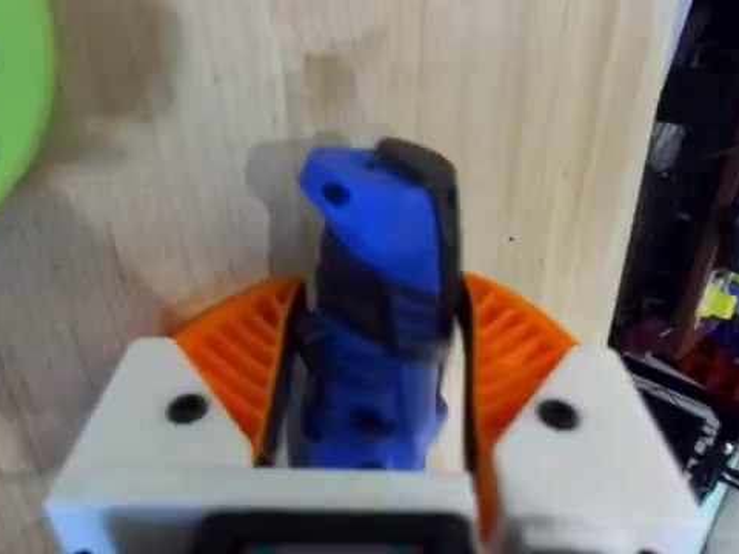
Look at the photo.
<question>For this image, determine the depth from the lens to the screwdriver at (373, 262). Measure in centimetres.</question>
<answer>17.0 centimetres</answer>
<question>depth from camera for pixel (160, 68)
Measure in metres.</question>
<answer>0.145 metres</answer>
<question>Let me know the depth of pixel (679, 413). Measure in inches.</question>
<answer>86.4 inches</answer>
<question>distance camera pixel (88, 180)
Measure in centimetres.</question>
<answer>14.2 centimetres</answer>
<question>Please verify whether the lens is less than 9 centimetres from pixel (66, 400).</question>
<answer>no</answer>
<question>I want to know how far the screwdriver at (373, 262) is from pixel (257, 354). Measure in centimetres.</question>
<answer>4.3 centimetres</answer>
